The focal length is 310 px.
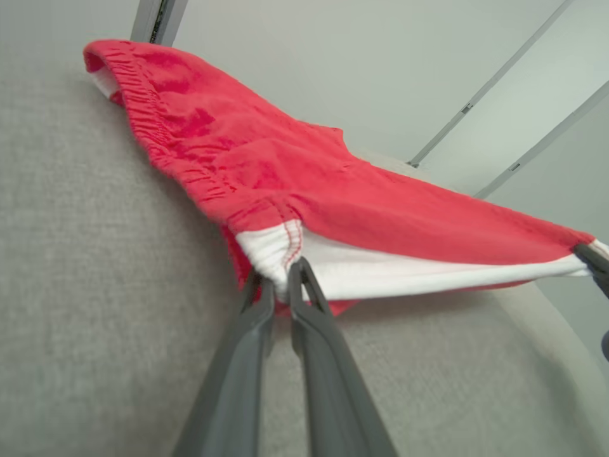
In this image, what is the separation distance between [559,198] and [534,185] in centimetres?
10.9

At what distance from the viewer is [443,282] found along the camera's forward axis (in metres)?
0.172

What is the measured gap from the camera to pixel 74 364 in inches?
3.16

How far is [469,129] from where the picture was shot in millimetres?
1235

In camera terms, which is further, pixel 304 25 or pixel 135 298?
pixel 304 25

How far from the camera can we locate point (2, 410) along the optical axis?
0.214 feet

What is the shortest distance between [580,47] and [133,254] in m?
1.416

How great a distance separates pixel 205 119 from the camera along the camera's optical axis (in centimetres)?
17.5

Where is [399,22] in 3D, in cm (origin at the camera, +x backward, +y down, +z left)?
(-73.1, -47.3, -21.9)

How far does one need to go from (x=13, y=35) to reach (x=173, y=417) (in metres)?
0.222

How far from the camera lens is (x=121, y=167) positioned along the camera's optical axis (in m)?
0.141

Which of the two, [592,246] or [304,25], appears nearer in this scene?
[592,246]

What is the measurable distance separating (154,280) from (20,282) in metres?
0.039

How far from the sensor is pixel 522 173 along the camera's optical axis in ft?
3.809

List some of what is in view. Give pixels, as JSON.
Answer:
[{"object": "band", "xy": [281, 278]}, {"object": "garment", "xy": [326, 197]}]

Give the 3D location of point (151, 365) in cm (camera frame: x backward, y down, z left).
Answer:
(-9.2, 4.3, 4.7)

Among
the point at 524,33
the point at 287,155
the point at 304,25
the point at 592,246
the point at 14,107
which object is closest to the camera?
the point at 14,107

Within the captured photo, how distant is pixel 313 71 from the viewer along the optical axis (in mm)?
726
